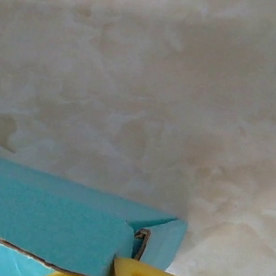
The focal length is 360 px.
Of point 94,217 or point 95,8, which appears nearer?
point 94,217

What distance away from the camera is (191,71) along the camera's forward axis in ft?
0.753

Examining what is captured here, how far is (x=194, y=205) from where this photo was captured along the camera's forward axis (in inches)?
8.72

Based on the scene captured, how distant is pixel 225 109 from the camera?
0.223 m

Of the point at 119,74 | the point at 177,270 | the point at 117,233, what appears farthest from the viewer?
the point at 119,74

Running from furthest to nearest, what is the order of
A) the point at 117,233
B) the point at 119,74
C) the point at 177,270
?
1. the point at 119,74
2. the point at 177,270
3. the point at 117,233

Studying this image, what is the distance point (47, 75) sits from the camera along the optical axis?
254mm

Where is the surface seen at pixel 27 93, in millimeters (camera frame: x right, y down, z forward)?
(-80, -32, 256)

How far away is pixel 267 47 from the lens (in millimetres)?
220

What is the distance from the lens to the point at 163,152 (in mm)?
229

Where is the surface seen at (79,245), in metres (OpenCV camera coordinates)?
(-0.015, 0.027, 0.088)

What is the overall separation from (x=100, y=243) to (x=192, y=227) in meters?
0.139

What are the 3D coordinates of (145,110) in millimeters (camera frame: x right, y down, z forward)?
(5, -17, 234)

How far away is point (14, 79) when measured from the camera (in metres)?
0.260

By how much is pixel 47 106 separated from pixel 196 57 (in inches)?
4.18

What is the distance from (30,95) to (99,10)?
0.077m

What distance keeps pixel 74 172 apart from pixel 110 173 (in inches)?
1.03

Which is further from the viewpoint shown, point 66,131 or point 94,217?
point 66,131

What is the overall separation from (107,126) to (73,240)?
0.153 metres

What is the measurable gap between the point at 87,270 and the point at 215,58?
17.6cm

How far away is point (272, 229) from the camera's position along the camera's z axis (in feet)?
0.689

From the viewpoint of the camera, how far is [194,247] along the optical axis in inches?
8.62

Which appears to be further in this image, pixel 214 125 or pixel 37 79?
pixel 37 79
